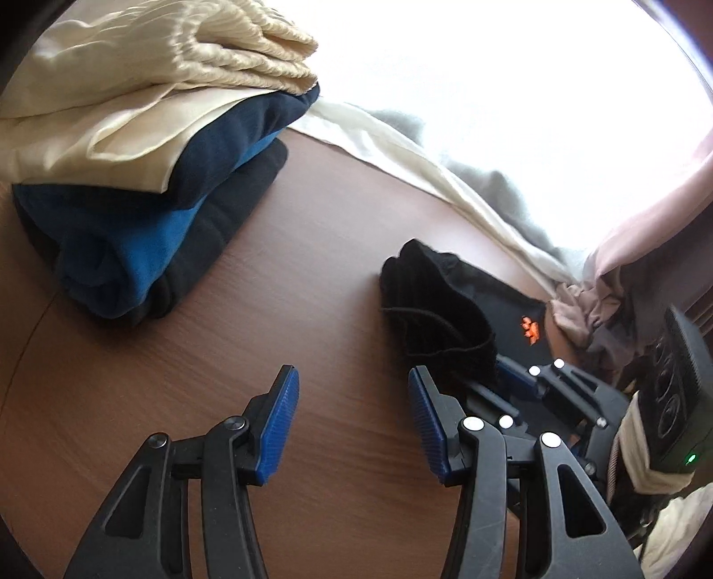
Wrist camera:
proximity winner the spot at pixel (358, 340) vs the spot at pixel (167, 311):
The spot at pixel (167, 311).
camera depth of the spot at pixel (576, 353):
0.42 m.
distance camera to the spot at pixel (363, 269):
0.24 m.
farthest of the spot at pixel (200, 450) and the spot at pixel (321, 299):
The spot at pixel (321, 299).
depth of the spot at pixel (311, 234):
0.23 m.
